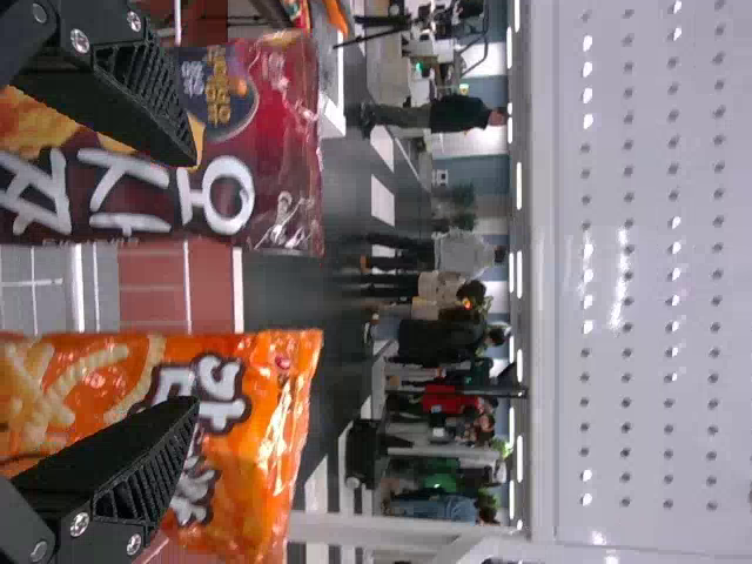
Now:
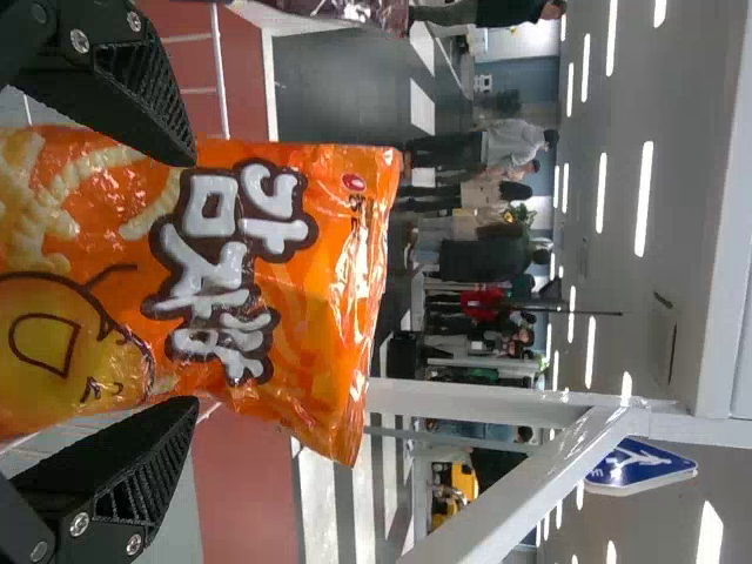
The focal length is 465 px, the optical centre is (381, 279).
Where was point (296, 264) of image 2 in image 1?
[234, 436]
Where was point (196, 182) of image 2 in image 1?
[164, 375]
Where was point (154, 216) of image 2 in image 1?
[130, 403]
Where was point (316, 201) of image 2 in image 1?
[252, 383]
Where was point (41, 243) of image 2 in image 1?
[46, 431]
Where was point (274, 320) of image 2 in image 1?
[216, 475]
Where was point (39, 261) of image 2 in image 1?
[42, 444]
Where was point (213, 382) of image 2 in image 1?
[166, 526]
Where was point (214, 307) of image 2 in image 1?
hidden
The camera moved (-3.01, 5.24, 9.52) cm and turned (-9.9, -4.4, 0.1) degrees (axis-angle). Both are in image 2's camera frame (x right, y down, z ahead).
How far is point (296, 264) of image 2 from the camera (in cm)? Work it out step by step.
Match in image 1: (234, 436)
Lens distortion: small
Corrected for the turn = (234, 436) rotated by (9.9, 4.4, -0.1) degrees = (278, 349)
Parallax in y = 349 - 264 = 85 px
Pixels from centre = 349 - 279 = 70 px
Depth = (focal length · move down - pixels from centre · move ahead) / parallax = (465 · 5.24 - 70 · 9.52) / 85 = (2436.6 - 666.4) / 85 = 1770.2 / 85 = 20.8 cm
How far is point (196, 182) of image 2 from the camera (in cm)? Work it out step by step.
Match in image 1: (164, 375)
Lens distortion: small
Corrected for the turn = (164, 375) rotated by (9.9, 4.4, -0.1) degrees = (210, 292)
Parallax in y = 292 - 182 = 110 px
Pixels from centre = 292 - 279 = 13 px
Depth = (focal length · move down - pixels from centre · move ahead) / parallax = (465 · 5.24 - 13 · 9.52) / 110 = (2436.6 - 123.76) / 110 = 2312.84 / 110 = 21.0 cm
